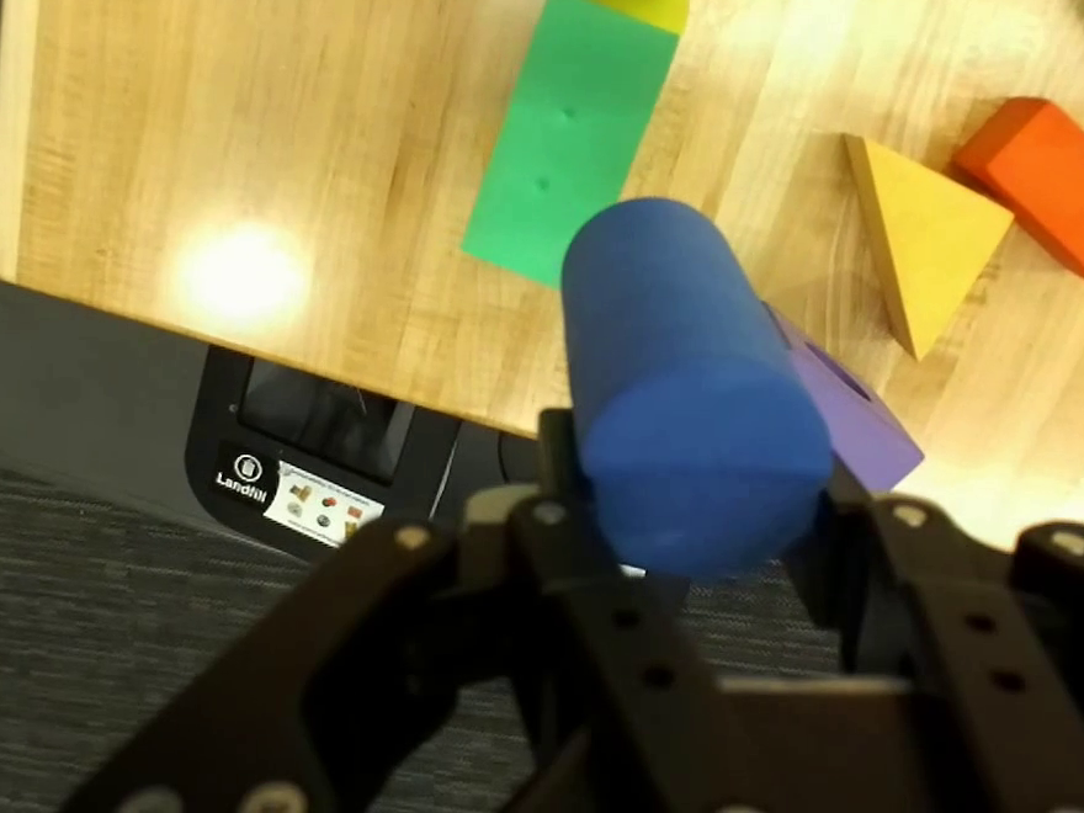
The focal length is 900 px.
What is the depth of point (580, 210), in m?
0.252
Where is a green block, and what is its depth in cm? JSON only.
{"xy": [591, 78], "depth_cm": 24.0}
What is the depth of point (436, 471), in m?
1.011
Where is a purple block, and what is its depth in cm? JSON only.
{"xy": [876, 451], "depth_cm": 37.6}
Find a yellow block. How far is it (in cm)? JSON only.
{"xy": [936, 226], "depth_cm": 38.3}
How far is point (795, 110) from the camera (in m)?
0.413
